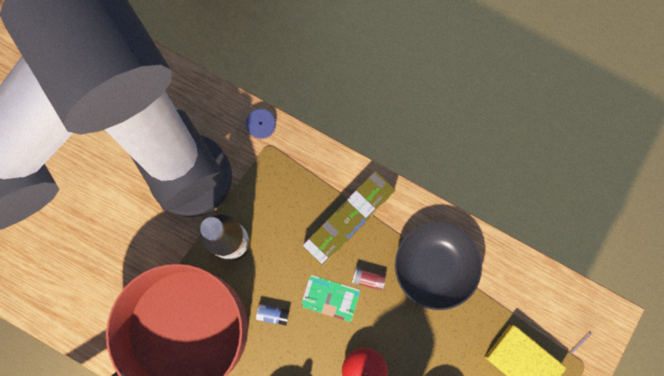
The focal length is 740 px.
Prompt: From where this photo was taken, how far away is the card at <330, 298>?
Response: Around 1.21 m

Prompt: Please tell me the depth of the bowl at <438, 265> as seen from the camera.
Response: Around 1.22 m

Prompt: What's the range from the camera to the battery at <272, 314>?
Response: Around 1.18 m

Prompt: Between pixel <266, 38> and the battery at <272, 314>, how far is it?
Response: Around 1.07 m

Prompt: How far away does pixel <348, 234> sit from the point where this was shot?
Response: Around 1.19 m

